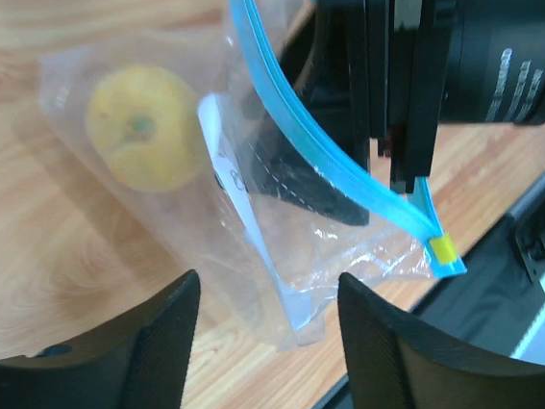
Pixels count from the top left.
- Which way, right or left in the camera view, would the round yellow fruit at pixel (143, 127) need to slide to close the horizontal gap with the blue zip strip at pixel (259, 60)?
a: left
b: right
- b
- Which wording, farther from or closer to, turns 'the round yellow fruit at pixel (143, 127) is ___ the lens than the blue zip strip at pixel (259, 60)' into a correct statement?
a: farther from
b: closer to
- a
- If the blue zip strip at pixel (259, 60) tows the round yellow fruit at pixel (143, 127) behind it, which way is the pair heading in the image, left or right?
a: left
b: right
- b
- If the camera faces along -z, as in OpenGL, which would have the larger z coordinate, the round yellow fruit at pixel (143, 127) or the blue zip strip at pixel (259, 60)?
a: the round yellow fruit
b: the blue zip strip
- b
